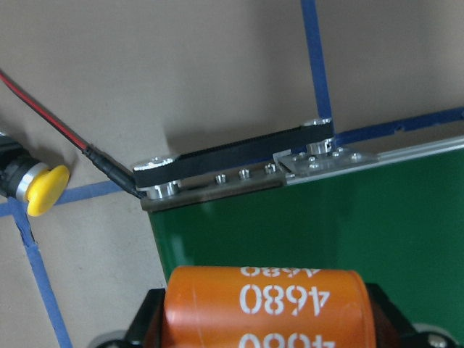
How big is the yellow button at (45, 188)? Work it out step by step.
Physical span ≈ 3.8 cm
Opposite edges: (27, 213), (63, 166)
Apparent span = √((63 - 27)² + (213 - 166)²) = 59 px
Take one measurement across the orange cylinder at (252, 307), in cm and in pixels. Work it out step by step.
Physical span ≈ 7.8 cm
Opposite edges: (164, 307), (370, 307)
Apparent span = 370 - 164 = 206 px
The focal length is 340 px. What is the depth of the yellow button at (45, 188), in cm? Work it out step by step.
Distance = focal length × physical span / apparent span = 340 × 3.8 / 59 = 21.9 cm
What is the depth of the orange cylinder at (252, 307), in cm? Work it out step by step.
Distance = focal length × physical span / apparent span = 340 × 7.8 / 206 = 12.9 cm
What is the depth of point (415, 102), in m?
0.25
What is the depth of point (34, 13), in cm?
22.4
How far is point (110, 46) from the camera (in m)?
0.23
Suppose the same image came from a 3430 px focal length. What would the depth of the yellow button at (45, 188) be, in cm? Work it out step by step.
Distance = focal length × physical span / apparent span = 3430 × 3.8 / 59 = 220.9 cm
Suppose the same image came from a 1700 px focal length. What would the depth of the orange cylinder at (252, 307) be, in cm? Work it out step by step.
Distance = focal length × physical span / apparent span = 1700 × 7.8 / 206 = 64.4 cm
